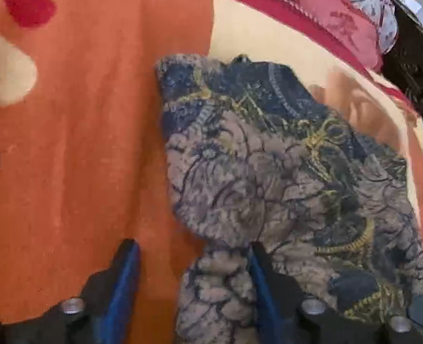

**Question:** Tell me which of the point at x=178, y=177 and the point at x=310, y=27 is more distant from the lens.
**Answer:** point at x=310, y=27

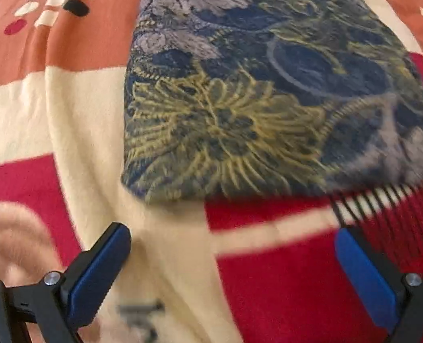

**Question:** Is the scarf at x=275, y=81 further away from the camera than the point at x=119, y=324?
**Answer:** Yes.

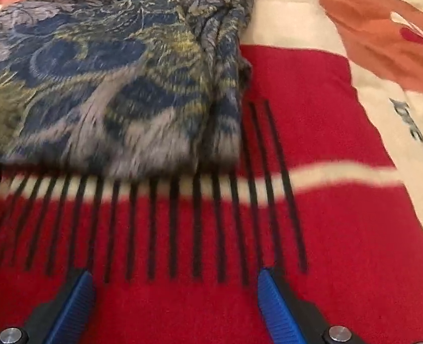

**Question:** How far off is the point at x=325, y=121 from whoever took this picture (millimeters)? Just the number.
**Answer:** 184

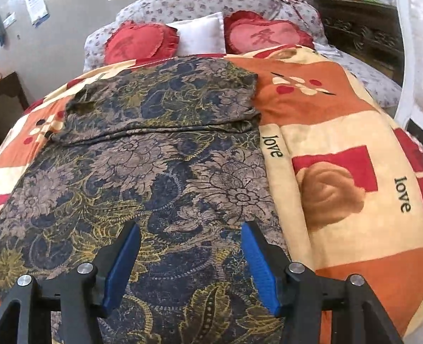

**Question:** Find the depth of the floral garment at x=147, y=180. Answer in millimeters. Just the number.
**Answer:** 258

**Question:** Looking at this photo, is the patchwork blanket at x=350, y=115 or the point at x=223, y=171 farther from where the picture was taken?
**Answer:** patchwork blanket at x=350, y=115

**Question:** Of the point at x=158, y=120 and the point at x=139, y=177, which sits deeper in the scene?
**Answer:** point at x=158, y=120

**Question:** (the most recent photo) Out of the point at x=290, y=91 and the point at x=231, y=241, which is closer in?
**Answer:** point at x=231, y=241

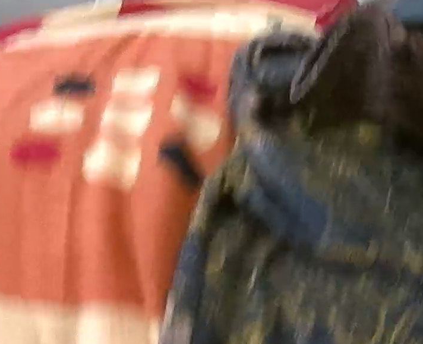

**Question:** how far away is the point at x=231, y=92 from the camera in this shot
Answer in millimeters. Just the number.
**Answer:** 233

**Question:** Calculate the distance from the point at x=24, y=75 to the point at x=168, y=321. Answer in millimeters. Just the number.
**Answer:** 244

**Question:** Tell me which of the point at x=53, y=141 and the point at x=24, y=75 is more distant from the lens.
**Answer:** point at x=24, y=75

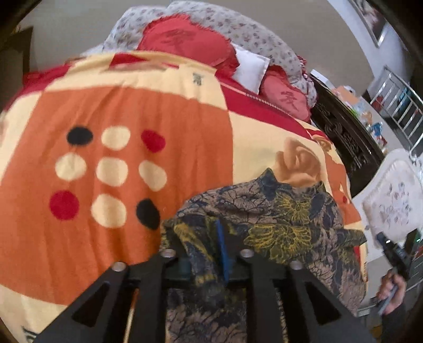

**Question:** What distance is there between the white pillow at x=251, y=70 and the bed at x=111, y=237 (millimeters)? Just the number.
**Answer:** 782

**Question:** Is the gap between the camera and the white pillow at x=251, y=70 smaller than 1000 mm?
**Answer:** Yes.

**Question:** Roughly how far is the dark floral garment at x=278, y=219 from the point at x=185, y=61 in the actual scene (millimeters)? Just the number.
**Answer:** 393

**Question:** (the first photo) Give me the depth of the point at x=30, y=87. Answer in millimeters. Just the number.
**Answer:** 104

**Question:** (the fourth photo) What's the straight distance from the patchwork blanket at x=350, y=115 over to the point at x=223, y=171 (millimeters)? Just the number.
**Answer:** 267

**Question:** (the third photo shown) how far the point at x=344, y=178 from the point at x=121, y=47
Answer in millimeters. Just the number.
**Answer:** 151

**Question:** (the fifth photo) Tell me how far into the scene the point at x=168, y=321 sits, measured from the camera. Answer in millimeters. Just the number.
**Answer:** 116

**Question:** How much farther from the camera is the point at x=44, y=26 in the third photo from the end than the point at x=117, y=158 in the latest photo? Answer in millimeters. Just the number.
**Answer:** 831

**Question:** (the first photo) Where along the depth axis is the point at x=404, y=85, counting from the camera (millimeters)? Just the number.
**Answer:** 1042

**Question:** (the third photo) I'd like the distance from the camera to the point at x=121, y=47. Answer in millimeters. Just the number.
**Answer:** 176

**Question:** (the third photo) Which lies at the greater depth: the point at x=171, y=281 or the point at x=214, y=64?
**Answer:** point at x=214, y=64

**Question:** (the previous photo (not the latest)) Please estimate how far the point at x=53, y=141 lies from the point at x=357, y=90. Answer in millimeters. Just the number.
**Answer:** 188

